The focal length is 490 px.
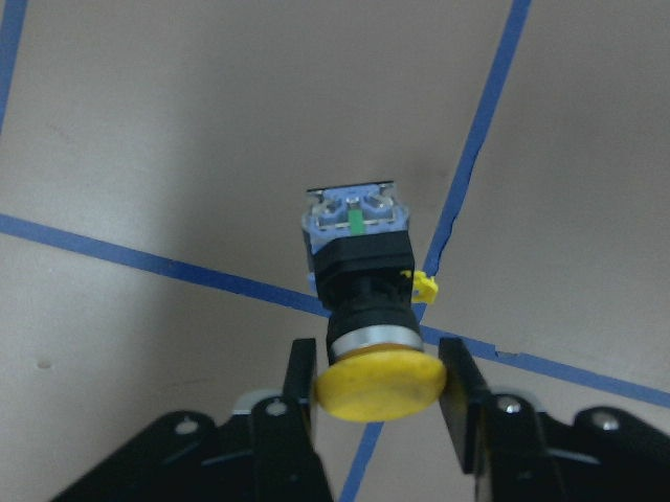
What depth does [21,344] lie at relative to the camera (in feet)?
0.853

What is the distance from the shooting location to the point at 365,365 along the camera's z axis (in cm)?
13.1

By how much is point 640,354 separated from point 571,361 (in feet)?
0.138

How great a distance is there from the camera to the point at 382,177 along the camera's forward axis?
10.60 inches

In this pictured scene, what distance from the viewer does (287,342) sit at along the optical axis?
270 millimetres

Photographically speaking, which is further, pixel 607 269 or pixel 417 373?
pixel 607 269

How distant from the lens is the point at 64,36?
0.255 m

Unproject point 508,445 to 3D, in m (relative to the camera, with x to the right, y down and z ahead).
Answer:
(0.032, 0.038, 0.094)

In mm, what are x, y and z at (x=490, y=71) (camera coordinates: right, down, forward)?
(81, -99, 271)

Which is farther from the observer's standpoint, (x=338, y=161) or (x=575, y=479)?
(x=338, y=161)

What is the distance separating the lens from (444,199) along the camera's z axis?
0.272 meters

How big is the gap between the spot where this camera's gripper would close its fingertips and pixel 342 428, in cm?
13.1

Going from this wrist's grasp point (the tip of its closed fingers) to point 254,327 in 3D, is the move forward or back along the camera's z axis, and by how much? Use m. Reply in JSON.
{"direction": "forward", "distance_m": 0.109}

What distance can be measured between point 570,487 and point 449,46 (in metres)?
0.235

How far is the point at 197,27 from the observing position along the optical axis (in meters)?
0.260

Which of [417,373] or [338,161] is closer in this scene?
[417,373]

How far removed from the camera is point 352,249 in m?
0.156

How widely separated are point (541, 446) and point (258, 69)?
0.231 metres

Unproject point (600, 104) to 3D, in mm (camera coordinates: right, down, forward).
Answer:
(145, -82, 276)

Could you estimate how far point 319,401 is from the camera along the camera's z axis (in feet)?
0.450

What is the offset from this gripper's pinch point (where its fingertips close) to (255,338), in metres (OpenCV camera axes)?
(-0.059, 0.010, 0.109)

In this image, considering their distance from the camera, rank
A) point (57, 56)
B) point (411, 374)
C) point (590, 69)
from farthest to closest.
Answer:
point (590, 69), point (57, 56), point (411, 374)

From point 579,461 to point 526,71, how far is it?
231 mm

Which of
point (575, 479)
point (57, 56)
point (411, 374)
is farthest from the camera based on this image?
point (57, 56)

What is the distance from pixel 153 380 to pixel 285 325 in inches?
3.04

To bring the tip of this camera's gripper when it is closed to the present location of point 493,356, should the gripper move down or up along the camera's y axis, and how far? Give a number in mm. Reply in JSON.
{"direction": "down", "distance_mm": 22}

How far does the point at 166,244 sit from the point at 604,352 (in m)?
0.255
